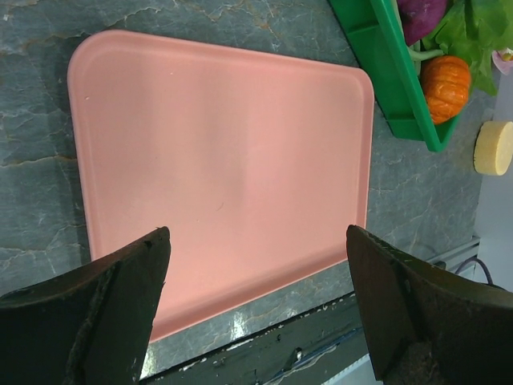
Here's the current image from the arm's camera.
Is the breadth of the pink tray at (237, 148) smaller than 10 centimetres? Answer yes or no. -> No.
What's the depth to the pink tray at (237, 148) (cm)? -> It's roughly 27.1 centimetres from the lens.
